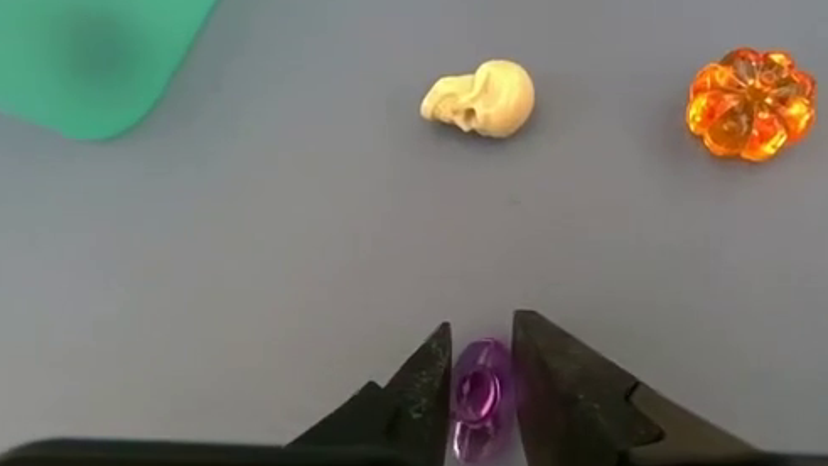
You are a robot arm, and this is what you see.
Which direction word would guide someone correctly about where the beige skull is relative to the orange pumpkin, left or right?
left
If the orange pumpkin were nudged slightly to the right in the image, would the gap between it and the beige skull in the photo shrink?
no
